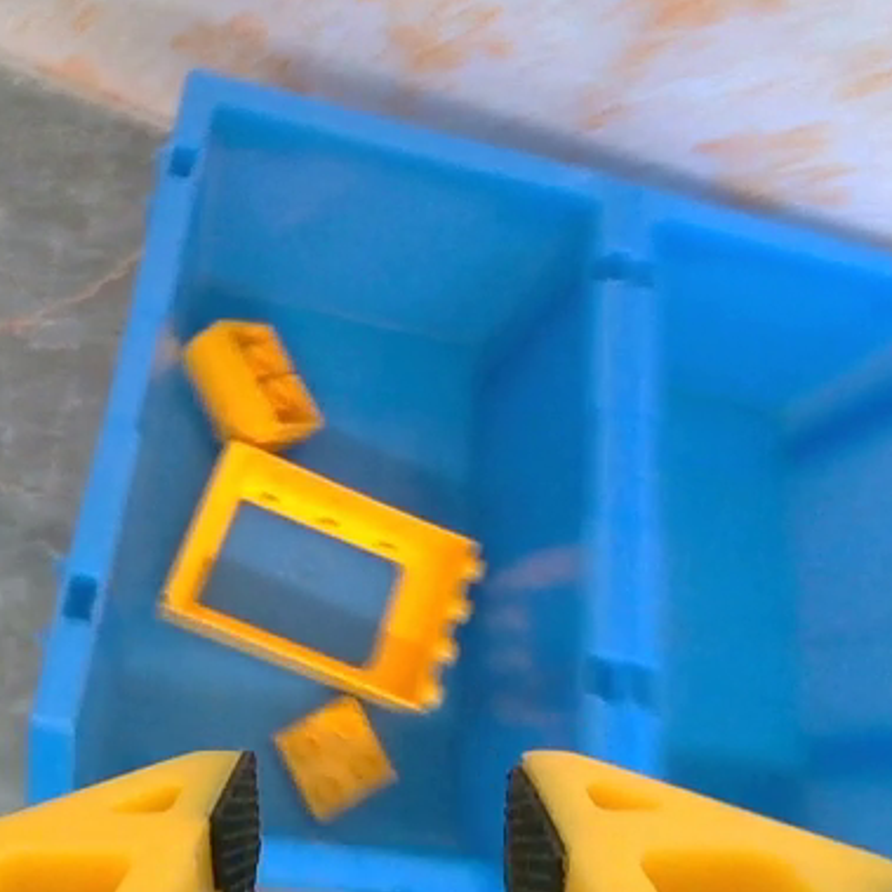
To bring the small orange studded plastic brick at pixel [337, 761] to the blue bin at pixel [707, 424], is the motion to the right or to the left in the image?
Right.

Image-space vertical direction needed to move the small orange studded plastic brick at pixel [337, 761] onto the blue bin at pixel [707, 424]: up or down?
Up.

